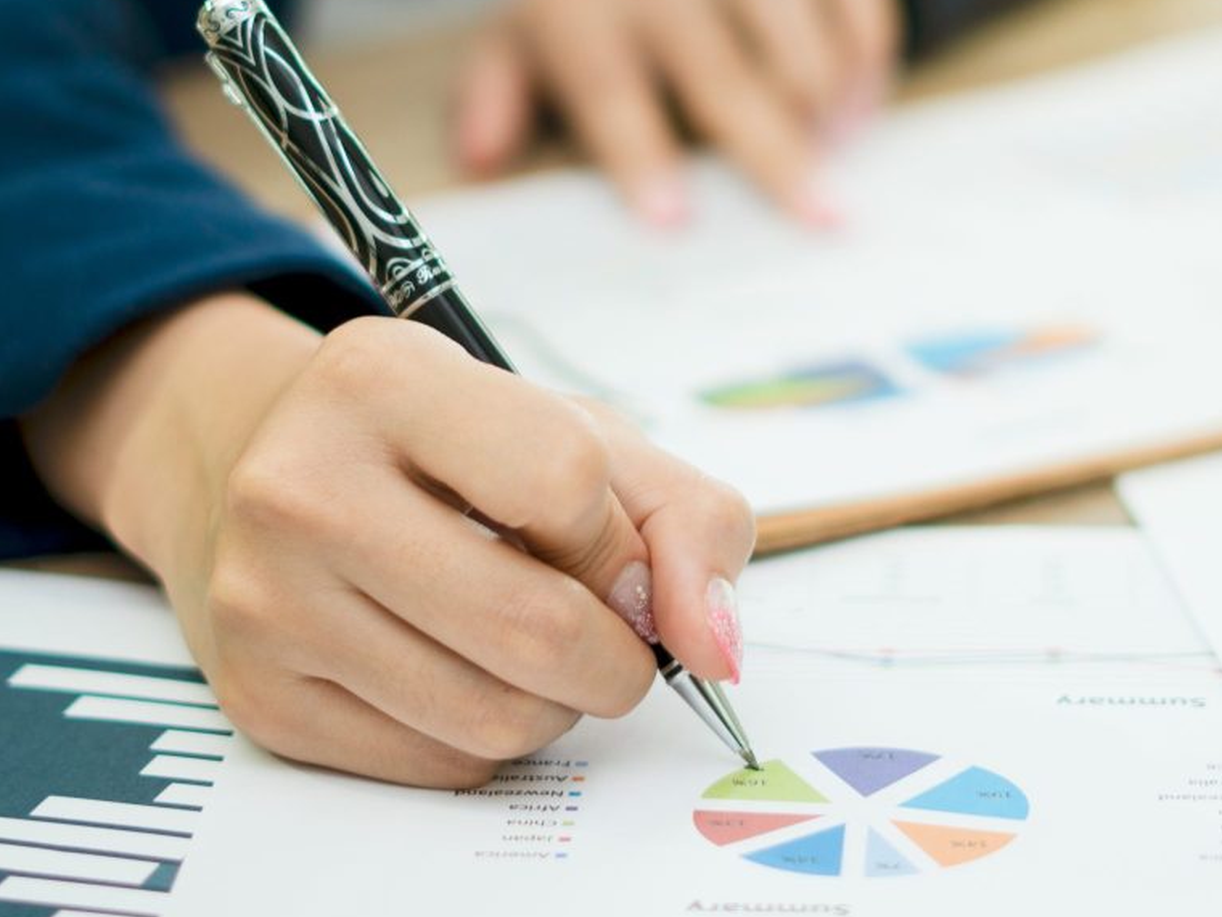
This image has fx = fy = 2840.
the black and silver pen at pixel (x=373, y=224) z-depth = 38 centimeters
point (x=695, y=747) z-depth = 38 centimeters
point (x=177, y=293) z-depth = 43 centimeters
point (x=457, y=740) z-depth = 37 centimeters
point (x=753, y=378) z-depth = 47 centimeters
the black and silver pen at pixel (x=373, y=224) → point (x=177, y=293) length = 6 centimeters
